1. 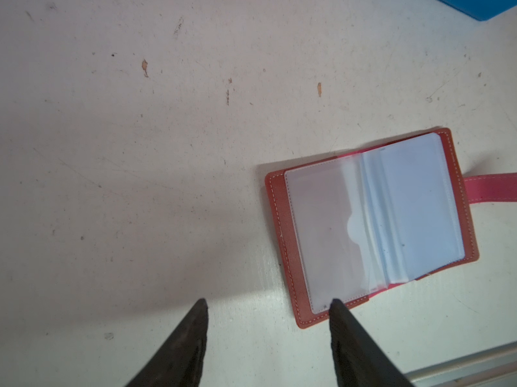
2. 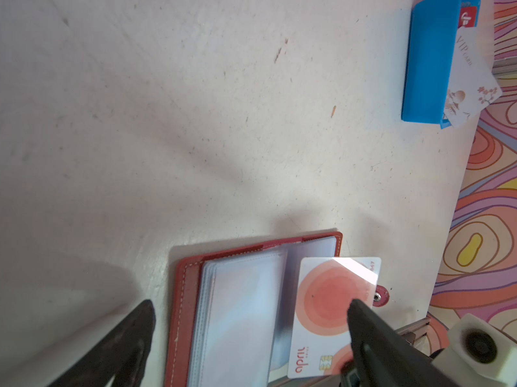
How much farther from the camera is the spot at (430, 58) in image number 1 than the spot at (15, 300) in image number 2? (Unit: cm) 9.4
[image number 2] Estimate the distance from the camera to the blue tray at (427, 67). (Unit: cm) 23.5
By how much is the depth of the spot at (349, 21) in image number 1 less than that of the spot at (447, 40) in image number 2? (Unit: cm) 5.6
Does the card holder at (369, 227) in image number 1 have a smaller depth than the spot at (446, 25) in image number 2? yep
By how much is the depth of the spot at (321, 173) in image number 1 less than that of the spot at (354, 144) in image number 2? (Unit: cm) 5.3
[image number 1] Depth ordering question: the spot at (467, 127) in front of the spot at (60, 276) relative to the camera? nope
